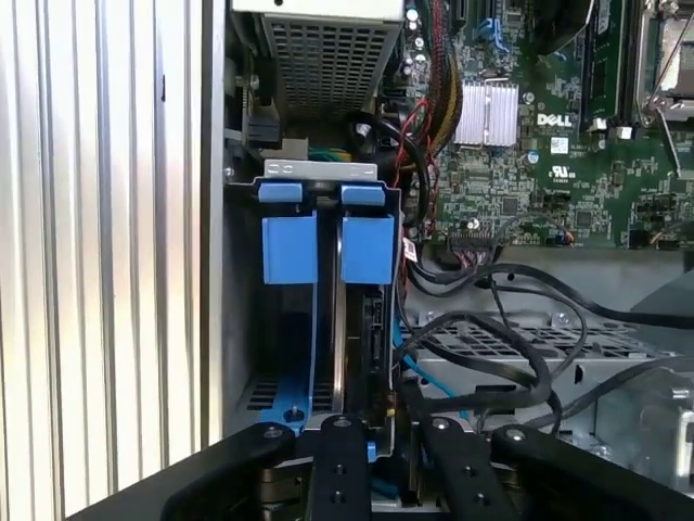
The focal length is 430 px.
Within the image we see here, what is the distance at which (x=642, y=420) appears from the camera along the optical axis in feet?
0.68

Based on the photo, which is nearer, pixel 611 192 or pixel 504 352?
pixel 504 352

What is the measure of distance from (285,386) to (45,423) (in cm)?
20.5

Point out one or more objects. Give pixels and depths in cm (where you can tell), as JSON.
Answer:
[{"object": "perforated cage", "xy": [614, 343], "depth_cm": 27.7}, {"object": "blue cable", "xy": [436, 383]}, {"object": "disk", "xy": [368, 248], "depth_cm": 17.0}]

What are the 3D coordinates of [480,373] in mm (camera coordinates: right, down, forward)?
(72, 58, 230)

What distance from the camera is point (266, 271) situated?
0.548 feet

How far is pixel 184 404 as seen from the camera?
1.052ft

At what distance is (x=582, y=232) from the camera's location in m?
0.32

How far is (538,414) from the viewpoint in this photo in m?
0.23

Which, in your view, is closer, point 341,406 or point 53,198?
point 341,406

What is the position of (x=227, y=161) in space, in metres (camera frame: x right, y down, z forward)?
(-0.045, -0.039, 0.161)

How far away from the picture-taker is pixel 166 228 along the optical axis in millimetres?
313

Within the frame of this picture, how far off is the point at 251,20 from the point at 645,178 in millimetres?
311

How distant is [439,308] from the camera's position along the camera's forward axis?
32.3cm

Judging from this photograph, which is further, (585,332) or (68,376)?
(68,376)

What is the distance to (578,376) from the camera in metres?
0.24

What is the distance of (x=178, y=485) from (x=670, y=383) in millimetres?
209

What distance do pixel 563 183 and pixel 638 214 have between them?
0.07 metres
